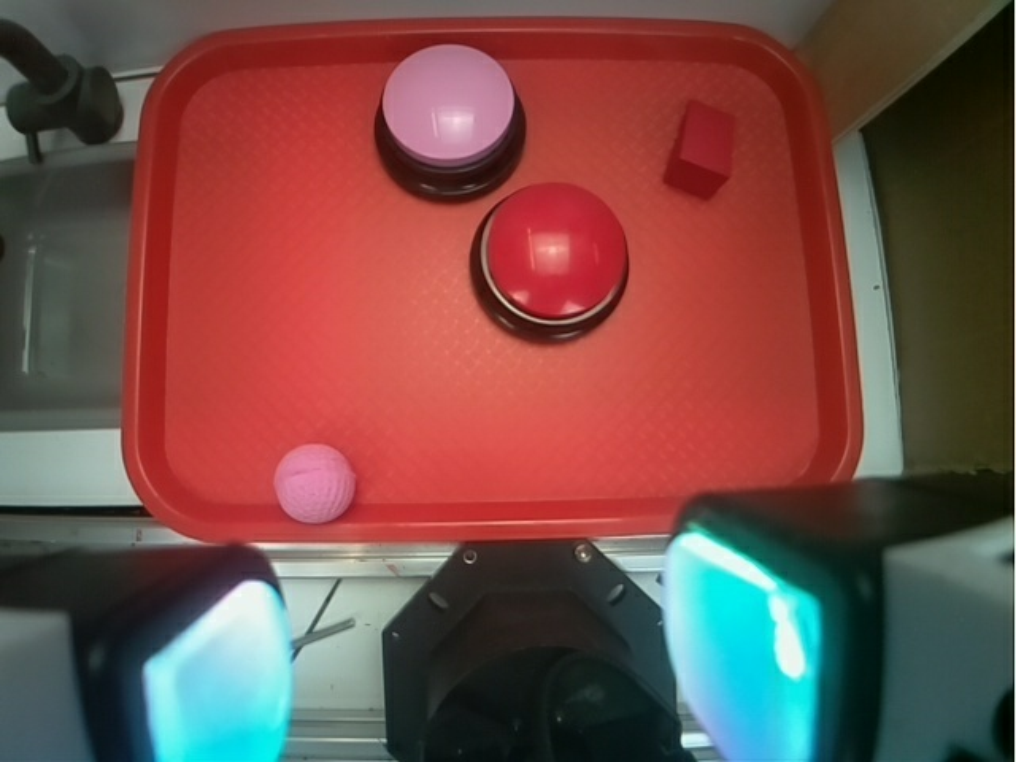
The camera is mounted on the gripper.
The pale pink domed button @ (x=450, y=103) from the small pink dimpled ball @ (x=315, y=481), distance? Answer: That's roughly 8.5 in.
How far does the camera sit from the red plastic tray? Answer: Roughly 12.1 in from the viewpoint.
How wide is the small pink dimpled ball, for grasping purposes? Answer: That'd be about 1.6 in.
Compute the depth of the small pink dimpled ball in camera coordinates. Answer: 10.3 in.
